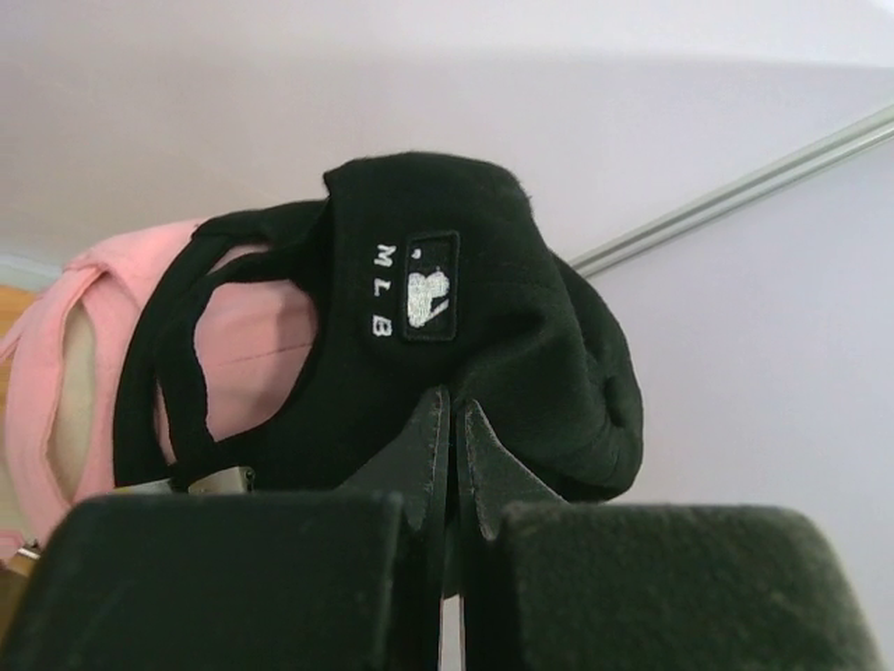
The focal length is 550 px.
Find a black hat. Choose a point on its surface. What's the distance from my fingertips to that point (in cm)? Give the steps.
Where the fingertips would meet: at (452, 408), depth ≈ 14.9 cm
Black hat: at (429, 273), depth ≈ 15.6 cm
Forward = object depth - fingertip depth = 15.6 - 14.9 = 0.7 cm
Right of the fingertips ≈ -0.7 cm
Down from the fingertips ≈ -3.8 cm
Total distance = √(forward² + right² + down²) = √(0.7² + (-0.7)² + (-3.8)²) = 3.9 cm
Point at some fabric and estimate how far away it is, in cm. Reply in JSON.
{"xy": [70, 338], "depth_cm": 18.3}
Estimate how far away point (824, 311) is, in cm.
65.6
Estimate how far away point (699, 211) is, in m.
0.748
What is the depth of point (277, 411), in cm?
15.7
